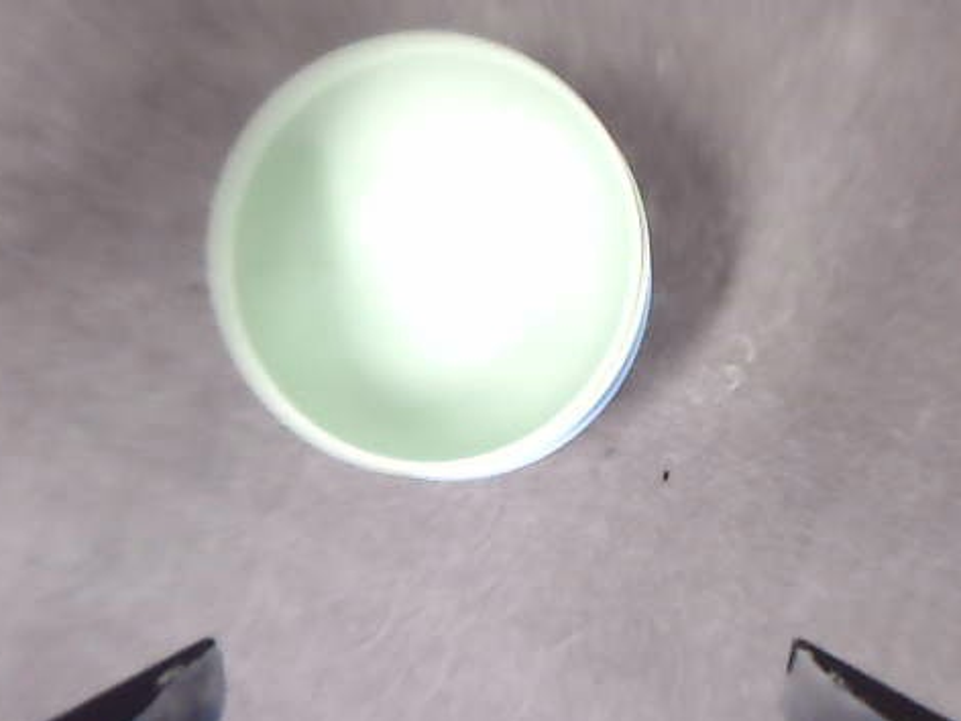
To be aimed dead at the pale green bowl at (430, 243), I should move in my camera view up.
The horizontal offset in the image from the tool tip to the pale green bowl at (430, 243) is 0.030 metres left.
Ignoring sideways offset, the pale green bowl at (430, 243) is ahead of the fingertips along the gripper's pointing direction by 0.261 metres.
